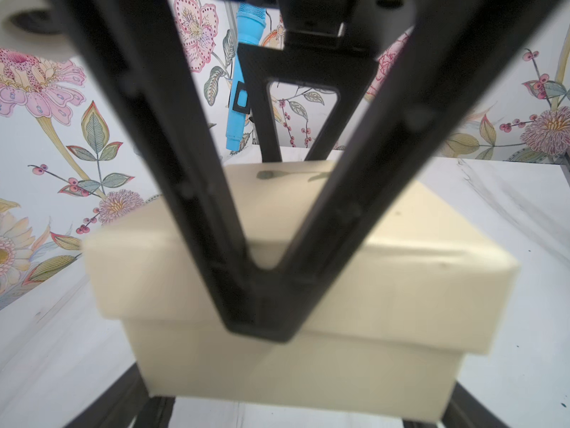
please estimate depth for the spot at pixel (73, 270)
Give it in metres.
0.423

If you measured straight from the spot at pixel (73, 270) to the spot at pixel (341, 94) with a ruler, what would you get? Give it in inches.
20.7

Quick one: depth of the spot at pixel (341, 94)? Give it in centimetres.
10.5

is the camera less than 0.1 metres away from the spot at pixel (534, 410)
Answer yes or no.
No

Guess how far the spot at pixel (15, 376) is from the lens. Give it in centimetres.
28.5

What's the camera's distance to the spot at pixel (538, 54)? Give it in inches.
15.9

